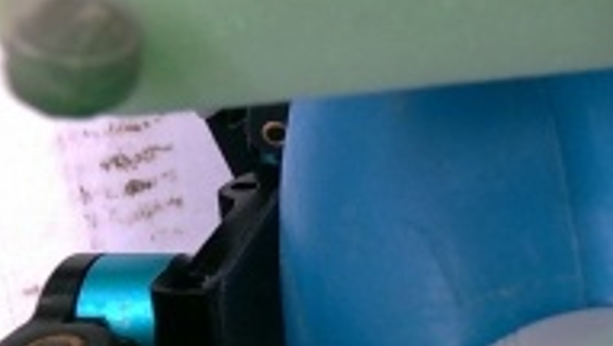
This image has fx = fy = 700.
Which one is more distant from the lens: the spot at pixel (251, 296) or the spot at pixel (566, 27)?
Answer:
The spot at pixel (251, 296).
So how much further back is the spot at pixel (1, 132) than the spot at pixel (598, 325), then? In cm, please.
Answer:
About 24.1 centimetres.
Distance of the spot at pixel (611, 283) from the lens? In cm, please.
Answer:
Its depth is about 6.6 centimetres.
